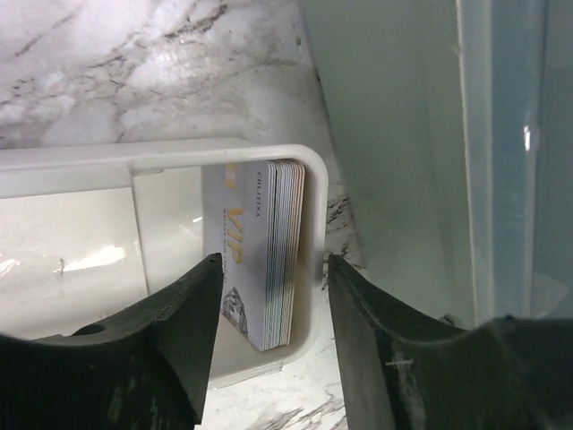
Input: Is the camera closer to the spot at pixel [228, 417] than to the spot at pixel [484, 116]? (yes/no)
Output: No.
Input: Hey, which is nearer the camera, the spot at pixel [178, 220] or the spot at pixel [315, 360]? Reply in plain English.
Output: The spot at pixel [178, 220] is closest.
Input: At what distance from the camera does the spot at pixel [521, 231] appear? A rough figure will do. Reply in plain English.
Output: Around 92mm.
